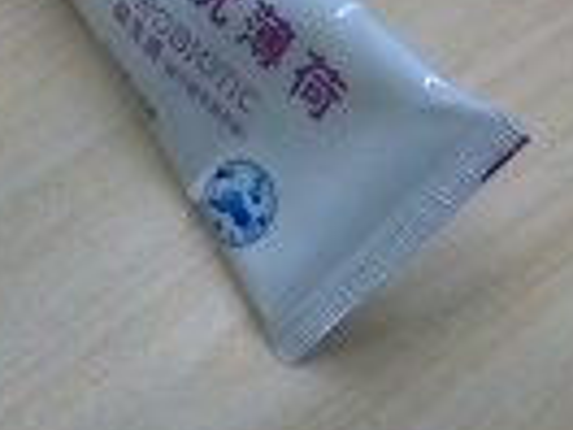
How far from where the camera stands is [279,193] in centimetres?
13.6

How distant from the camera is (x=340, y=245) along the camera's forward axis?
0.431ft

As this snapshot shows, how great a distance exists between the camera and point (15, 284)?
0.14 metres

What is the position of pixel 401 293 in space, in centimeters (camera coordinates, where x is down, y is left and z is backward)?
(1.2, -1.7, -14.5)

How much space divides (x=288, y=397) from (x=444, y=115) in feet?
0.15

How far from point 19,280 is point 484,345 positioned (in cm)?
7.0

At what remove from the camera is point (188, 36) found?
140 millimetres

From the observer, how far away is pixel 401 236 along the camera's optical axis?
0.13 m

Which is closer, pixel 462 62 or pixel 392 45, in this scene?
pixel 392 45

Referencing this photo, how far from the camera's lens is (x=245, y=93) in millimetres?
136

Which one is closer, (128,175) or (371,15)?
(371,15)

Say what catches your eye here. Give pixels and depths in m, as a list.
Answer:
- tube (232,23): 0.135 m

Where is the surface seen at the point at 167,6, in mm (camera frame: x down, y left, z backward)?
(-32, 18, -141)

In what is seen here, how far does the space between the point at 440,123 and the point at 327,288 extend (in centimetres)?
2.8

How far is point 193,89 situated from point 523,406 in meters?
0.07

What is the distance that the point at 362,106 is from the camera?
0.13 metres

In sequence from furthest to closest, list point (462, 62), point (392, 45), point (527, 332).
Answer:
1. point (462, 62)
2. point (527, 332)
3. point (392, 45)

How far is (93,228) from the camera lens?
0.476ft
